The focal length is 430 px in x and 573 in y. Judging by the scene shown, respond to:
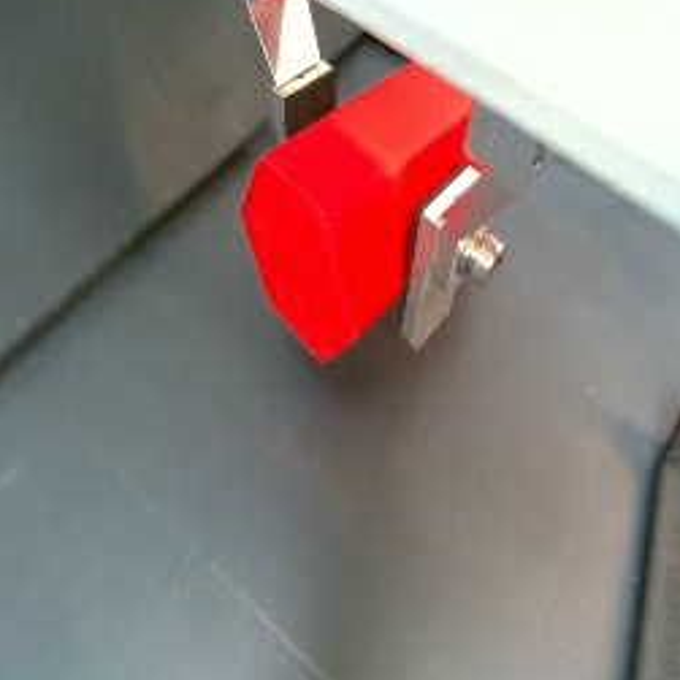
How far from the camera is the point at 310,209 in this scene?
0.364ft

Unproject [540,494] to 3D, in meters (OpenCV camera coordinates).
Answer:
(0.067, 0.039, 0.142)

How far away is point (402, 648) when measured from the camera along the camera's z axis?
118mm

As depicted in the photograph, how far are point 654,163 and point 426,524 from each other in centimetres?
10.1

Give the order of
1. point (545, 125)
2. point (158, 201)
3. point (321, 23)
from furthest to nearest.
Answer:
point (321, 23) → point (158, 201) → point (545, 125)

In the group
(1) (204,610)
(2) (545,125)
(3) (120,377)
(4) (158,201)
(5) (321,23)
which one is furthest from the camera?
(5) (321,23)

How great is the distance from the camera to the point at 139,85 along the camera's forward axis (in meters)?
0.182

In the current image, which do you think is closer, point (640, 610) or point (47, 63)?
point (640, 610)

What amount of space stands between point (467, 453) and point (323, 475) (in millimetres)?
50

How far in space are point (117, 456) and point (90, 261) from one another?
0.212 ft

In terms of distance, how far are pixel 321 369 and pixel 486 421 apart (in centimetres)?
6.2

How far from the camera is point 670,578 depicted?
0.125 metres

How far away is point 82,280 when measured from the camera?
0.542 feet

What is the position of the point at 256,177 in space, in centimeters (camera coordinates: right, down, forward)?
(-2.5, -3.6, 12.4)

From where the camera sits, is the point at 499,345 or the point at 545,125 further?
the point at 499,345

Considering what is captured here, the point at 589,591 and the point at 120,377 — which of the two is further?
the point at 120,377

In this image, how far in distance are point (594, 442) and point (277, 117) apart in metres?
0.141

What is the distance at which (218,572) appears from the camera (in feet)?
0.411

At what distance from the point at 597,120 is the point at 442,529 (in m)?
0.101

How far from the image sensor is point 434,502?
139 millimetres

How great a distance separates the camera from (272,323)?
17.1cm

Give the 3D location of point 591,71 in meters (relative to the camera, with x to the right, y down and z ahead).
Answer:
(0.036, -0.029, 0.061)

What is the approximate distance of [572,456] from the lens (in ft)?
0.489
